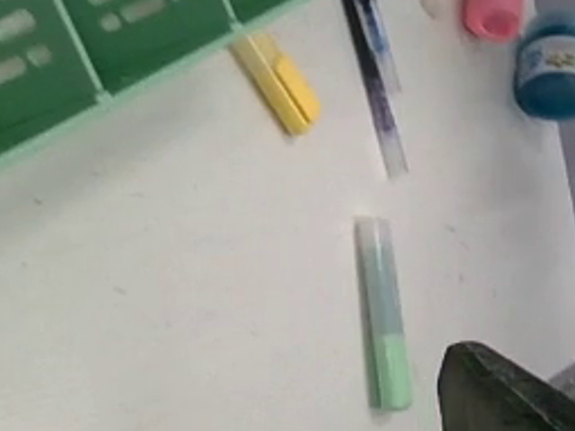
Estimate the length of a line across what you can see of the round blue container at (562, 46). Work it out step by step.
Physical size ≈ 8.8 cm
Edges: (558, 12), (558, 120)
Size in pixels = 120 − 12 = 108 px
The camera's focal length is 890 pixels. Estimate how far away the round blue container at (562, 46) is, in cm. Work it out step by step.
Distance from the camera = focal length × physical size ÷ size in pixels = 890 × 8.8 ÷ 108 = 72.5 cm
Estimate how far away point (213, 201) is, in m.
0.46
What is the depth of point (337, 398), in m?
0.52
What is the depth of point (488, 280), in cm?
67.0
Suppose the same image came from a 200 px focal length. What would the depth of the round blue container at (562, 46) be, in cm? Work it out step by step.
Distance from the camera = focal length × physical size ÷ size in pixels = 200 × 8.8 ÷ 108 = 16.3 cm
